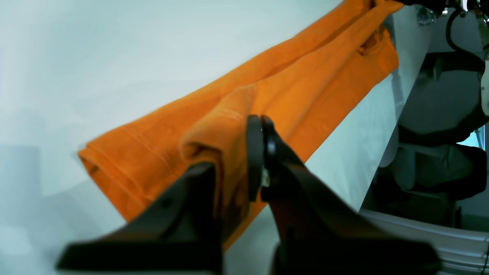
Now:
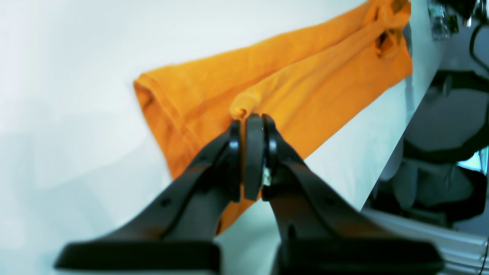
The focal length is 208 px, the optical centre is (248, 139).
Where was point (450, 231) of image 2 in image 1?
[449, 228]
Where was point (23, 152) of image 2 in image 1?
out of view
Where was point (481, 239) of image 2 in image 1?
[483, 235]
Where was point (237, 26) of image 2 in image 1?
[203, 44]
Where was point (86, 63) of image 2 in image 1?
[28, 112]
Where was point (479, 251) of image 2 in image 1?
[481, 248]
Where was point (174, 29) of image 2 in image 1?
[129, 59]
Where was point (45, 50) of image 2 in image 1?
out of view
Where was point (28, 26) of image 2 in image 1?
out of view
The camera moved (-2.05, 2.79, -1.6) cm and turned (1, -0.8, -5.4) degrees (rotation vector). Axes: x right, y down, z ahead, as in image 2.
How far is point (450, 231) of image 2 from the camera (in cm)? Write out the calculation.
Same point in image 1: (449, 228)
Lens distortion: small
With the camera's turn undone = (449, 228) rotated by (-1, 0.8, 5.4) degrees = (447, 253)
Disparity in y = 253 − 231 = 22 px
Pixels from centre = 253 − 139 = 114 px
Depth = (focal length × move down − pixels from centre × move ahead) ÷ disparity = (208 × 2.79 − 114 × (-1.6)) ÷ 22 = (580.32 − (-182.4)) ÷ 22 = 762.72 ÷ 22 = 34.7 cm
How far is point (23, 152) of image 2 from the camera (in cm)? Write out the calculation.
Same point in image 1: out of view, so can't triangulate
Estimated depth ≈ 13.6 cm
